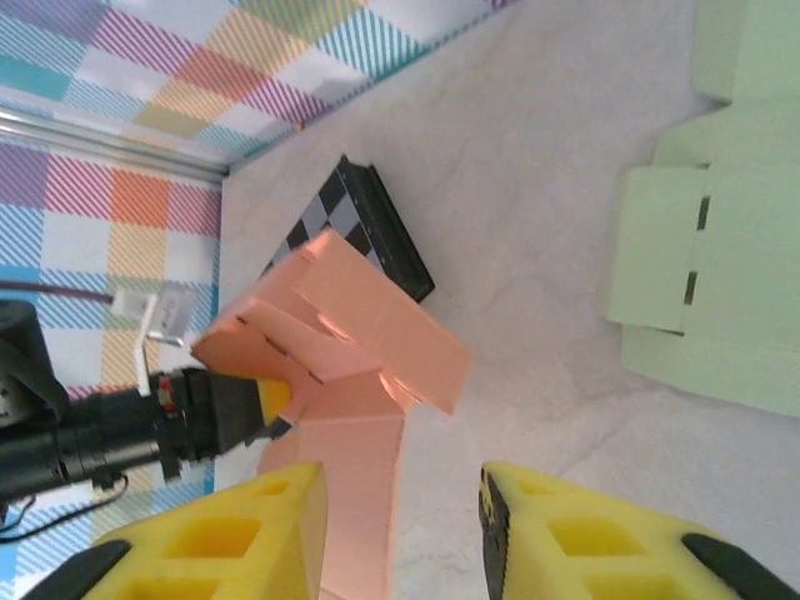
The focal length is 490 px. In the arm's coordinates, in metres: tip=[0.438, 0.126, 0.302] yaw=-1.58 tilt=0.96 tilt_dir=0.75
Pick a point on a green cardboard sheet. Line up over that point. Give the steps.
Green cardboard sheet: at (745, 55)
Going straight down, the gripper lands at: (735, 415)
Gap right in the picture ≈ 0.034 m
Gap up in the picture ≈ 0.207 m
Picture right, in the arm's axes = (cos(yaw), sin(yaw)) = (cos(-1.58), sin(-1.58)) = (-0.009, -1.000)
Picture up, in the arm's axes = (-sin(yaw), cos(yaw)) = (1.000, -0.009)
Move = gap right * picture right + gap up * picture up = 0.034 * (-0.009, -1.000) + 0.207 * (1.000, -0.009) = (0.207, -0.036) m
New position = tip + move = (0.438, 0.126) + (0.207, -0.036) = (0.645, 0.090) m
Length of the move = sqrt(0.207^2 + (-0.036)^2) = 0.210 m
Lined up to begin with (within 0.02 m)? 0.210 >= 0.02, so no
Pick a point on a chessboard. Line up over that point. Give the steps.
Chessboard: at (354, 205)
Going straight down, the gripper lands at: (735, 415)
Gap right in the picture ≈ -0.305 m
Gap up in the picture ≈ 0.208 m
Picture right, in the arm's axes = (cos(yaw), sin(yaw)) = (cos(-1.58), sin(-1.58)) = (-0.009, -1.000)
Picture up, in the arm's axes = (-sin(yaw), cos(yaw)) = (1.000, -0.009)
Move = gap right * picture right + gap up * picture up = -0.305 * (-0.009, -1.000) + 0.208 * (1.000, -0.009) = (0.211, 0.303) m
New position = tip + move = (0.438, 0.126) + (0.211, 0.303) = (0.649, 0.429) m
Length of the move = sqrt(0.211^2 + 0.303^2) = 0.369 m
Lined up to begin with (within 0.02 m)? 0.369 >= 0.02, so no
